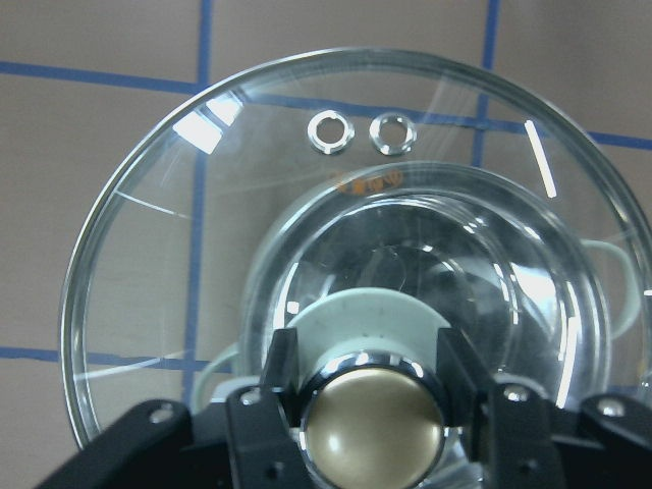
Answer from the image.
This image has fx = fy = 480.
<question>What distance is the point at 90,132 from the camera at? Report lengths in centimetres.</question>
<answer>It's roughly 39.0 centimetres from the lens.</answer>
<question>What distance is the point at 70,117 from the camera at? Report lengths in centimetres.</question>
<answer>It's roughly 38.8 centimetres from the lens.</answer>
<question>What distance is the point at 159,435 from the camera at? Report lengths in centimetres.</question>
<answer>It's roughly 9.7 centimetres from the lens.</answer>
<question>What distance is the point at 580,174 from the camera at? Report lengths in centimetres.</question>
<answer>It's roughly 18.5 centimetres from the lens.</answer>
